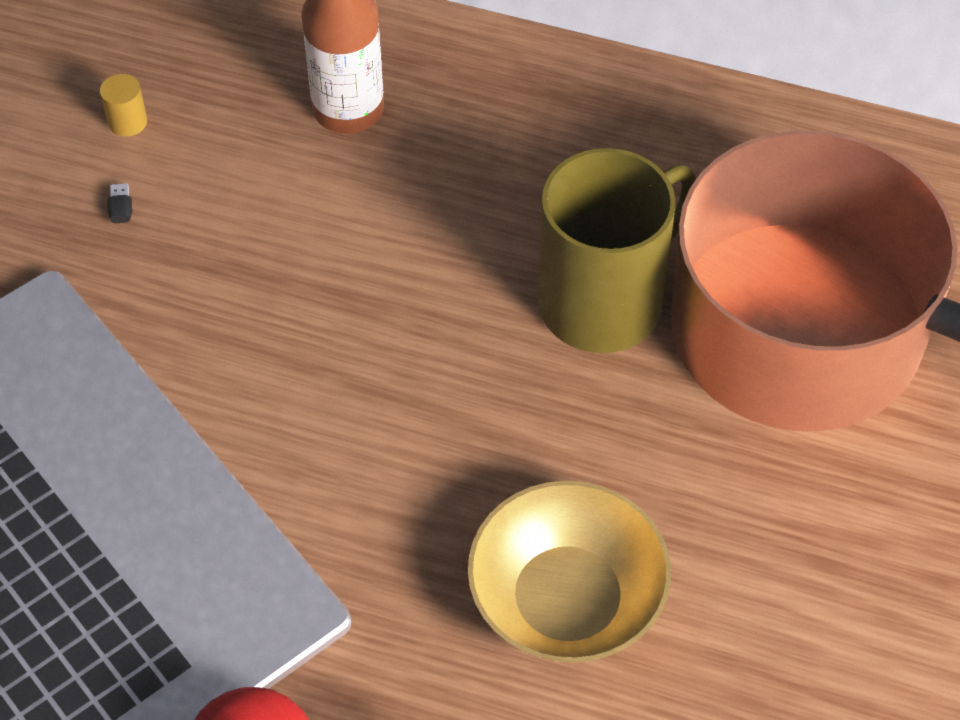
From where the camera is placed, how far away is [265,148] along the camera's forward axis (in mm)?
1349

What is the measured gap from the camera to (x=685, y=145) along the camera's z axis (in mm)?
1349

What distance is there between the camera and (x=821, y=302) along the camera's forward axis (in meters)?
1.27

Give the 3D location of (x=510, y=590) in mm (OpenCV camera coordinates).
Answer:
(18, 137, 1150)

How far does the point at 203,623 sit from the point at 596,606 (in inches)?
9.14

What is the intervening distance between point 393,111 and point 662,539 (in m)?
0.40

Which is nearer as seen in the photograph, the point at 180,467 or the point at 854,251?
the point at 180,467

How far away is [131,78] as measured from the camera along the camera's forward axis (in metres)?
1.34

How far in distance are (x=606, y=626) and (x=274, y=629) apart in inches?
7.69

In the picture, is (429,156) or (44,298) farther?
(429,156)

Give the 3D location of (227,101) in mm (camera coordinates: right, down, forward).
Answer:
(-180, -184, 1373)

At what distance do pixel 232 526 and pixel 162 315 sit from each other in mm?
175

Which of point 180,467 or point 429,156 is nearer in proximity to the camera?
point 180,467

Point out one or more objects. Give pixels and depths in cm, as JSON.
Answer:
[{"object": "mug", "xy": [607, 216], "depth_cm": 126.0}, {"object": "USB stick", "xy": [119, 204], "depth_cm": 130.8}]

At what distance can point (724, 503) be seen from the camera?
1.19 m

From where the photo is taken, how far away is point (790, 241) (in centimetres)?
129.7

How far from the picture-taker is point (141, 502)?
1178mm

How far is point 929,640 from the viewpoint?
44.81 inches
